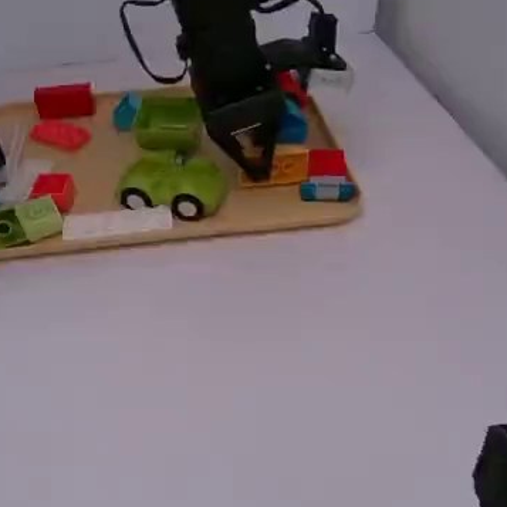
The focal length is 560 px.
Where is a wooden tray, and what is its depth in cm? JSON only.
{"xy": [253, 210], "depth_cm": 50.7}
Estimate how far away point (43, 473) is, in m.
0.339
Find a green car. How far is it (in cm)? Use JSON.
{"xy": [189, 185], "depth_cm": 49.3}
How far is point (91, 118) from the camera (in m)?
0.640
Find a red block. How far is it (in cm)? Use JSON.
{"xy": [63, 101], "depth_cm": 63.1}
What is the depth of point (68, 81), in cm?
72.3
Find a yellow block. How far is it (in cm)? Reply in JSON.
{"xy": [290, 158], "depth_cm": 52.6}
